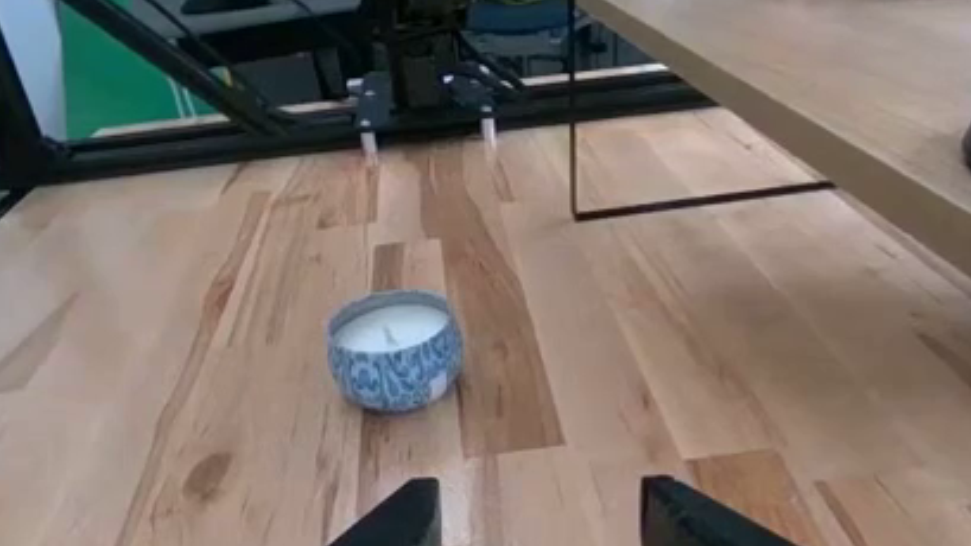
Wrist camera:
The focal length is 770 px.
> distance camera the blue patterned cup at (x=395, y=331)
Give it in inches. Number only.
14.2
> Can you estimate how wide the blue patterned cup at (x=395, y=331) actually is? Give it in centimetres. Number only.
5.9
